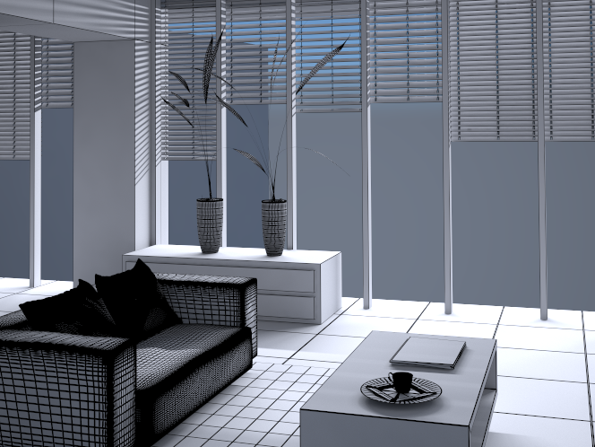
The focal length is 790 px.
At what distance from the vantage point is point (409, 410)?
3156mm

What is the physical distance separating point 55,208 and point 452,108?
9.22 metres

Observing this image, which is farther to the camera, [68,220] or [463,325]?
[68,220]

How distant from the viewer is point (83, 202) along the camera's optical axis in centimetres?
697

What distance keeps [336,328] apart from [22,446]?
274 cm

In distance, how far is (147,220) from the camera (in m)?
7.02

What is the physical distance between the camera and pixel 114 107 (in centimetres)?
677

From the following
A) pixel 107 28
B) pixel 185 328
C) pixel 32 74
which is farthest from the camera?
pixel 32 74

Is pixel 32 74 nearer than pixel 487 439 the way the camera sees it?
No

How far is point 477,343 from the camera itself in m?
4.05

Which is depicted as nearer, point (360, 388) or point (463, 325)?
point (360, 388)

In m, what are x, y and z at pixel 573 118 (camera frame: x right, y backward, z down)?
(2.12, -5.93, -0.80)

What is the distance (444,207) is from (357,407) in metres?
3.26

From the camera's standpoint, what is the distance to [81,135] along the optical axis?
6.91 m

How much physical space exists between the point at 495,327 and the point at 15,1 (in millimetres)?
4067

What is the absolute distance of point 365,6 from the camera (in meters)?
6.22

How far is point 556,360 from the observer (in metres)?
5.07

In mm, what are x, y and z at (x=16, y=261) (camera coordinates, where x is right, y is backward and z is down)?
(-4500, -13104, 580)

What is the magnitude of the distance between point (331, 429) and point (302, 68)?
13.1 feet

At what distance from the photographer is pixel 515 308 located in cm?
646

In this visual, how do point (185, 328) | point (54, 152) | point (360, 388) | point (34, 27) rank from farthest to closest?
point (54, 152)
point (34, 27)
point (185, 328)
point (360, 388)

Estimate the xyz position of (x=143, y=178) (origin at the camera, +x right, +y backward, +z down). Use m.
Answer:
(-1.33, -6.92, -0.40)

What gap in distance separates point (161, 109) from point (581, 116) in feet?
11.7
